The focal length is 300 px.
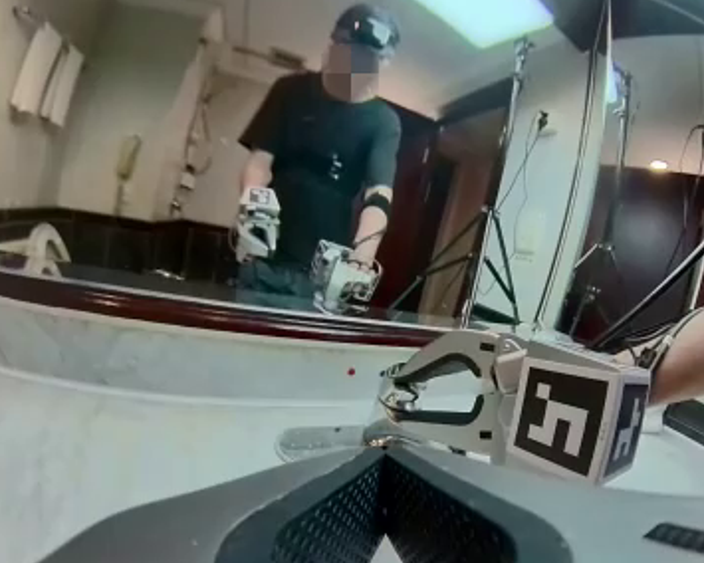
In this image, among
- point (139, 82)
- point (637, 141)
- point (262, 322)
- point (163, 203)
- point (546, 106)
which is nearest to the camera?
point (262, 322)

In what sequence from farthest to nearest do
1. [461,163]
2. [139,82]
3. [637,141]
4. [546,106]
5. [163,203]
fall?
[461,163] → [163,203] → [139,82] → [546,106] → [637,141]

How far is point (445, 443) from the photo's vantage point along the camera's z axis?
0.738 feet

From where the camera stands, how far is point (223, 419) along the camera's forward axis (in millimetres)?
337

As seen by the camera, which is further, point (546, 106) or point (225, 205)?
point (225, 205)

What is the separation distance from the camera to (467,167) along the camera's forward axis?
189.6cm

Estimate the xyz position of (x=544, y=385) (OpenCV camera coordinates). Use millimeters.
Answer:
(109, 59, 144)

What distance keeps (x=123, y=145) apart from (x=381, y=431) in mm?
1819

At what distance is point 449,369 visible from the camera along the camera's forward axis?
254 millimetres

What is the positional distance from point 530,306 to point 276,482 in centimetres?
106.5

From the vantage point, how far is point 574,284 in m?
0.794

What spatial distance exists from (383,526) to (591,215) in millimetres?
1036

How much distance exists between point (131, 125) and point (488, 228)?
5.802 ft

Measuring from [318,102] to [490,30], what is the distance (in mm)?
601

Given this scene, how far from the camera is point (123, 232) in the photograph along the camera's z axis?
4.681 ft

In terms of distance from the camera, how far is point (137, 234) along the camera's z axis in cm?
146.5

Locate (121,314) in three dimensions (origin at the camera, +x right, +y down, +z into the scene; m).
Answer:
(-0.270, 0.035, 0.307)

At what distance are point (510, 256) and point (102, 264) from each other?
199.3 centimetres

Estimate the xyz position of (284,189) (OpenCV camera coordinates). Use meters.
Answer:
(-0.224, -0.305, 0.966)

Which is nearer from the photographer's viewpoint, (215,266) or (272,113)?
(272,113)

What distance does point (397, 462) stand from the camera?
0.091m

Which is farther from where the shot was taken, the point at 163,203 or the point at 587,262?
the point at 163,203

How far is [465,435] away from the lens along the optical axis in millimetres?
212
